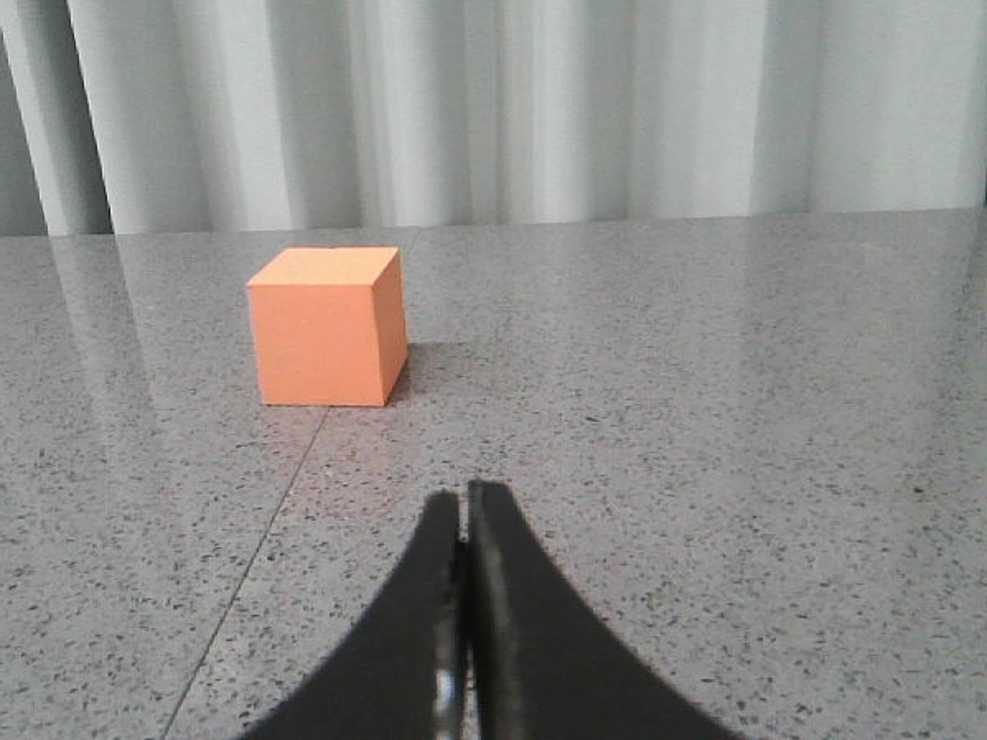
Determine how far the end effector tips are from the orange cube at (330, 325). No need to be exact.
Approx. 270 millimeters
